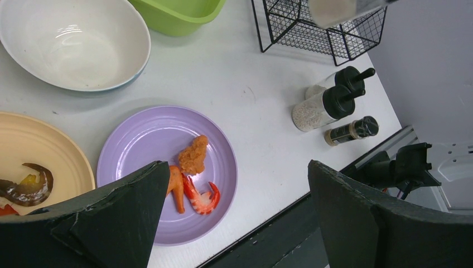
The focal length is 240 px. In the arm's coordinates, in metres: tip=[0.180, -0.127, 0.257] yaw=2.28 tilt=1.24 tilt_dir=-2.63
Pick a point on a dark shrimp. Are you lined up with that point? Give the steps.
Dark shrimp: pixel (27, 195)
Going straight down, the gripper lands at: (157, 194)
Error right in the image ≈ -0.146 m
Error up in the image ≈ -0.009 m
Image right, in the arm's axes = (cos(yaw), sin(yaw)) = (cos(2.28), sin(2.28)) = (-0.651, 0.759)
Image up, in the arm's axes = (-sin(yaw), cos(yaw)) = (-0.759, -0.651)
Move = error right * image right + error up * image up = -0.146 * (-0.651, 0.759) + (-0.009) * (-0.759, -0.651) = (0.102, -0.105) m
Target = tip + move = (0.180, -0.127) + (0.102, -0.105) = (0.282, -0.232) m
Distance to move = sqrt(0.102^2 + (-0.105)^2) = 0.146 m
Lined up (within 0.02 m)? 0.146 >= 0.02, so no
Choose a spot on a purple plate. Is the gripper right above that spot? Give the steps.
Purple plate: pixel (155, 134)
Going straight down, the gripper lands at: (157, 194)
Error right in the image ≈ -0.016 m
Error up in the image ≈ 0.085 m
Image right, in the arm's axes = (cos(yaw), sin(yaw)) = (cos(2.28), sin(2.28)) = (-0.651, 0.759)
Image up, in the arm's axes = (-sin(yaw), cos(yaw)) = (-0.759, -0.651)
Move = error right * image right + error up * image up = -0.016 * (-0.651, 0.759) + 0.085 * (-0.759, -0.651) = (-0.054, -0.067) m
Target = tip + move = (0.180, -0.127) + (-0.054, -0.067) = (0.126, -0.194) m
Distance to move = sqrt((-0.054)^2 + (-0.067)^2) = 0.086 m
Lined up (within 0.02 m)? 0.086 >= 0.02, so no
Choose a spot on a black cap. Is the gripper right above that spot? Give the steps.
Black cap: pixel (339, 105)
Going straight down, the gripper lands at: (157, 194)
Error right in the image ≈ 0.272 m
Error up in the image ≈ 0.156 m
Image right, in the arm's axes = (cos(yaw), sin(yaw)) = (cos(2.28), sin(2.28)) = (-0.651, 0.759)
Image up, in the arm's axes = (-sin(yaw), cos(yaw)) = (-0.759, -0.651)
Move = error right * image right + error up * image up = 0.272 * (-0.651, 0.759) + 0.156 * (-0.759, -0.651) = (-0.295, 0.105) m
Target = tip + move = (0.180, -0.127) + (-0.295, 0.105) = (-0.115, -0.022) m
Distance to move = sqrt((-0.295)^2 + 0.105^2) = 0.313 m
Lined up (within 0.02 m)? 0.313 >= 0.02, so no
